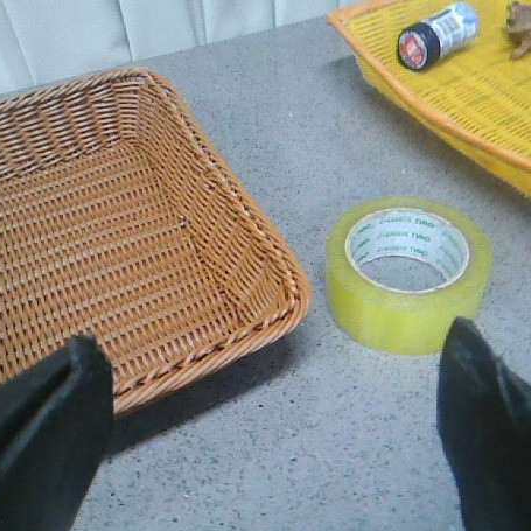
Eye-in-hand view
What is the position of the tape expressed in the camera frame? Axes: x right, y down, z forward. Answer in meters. (0.069, 0.042, 0.356)
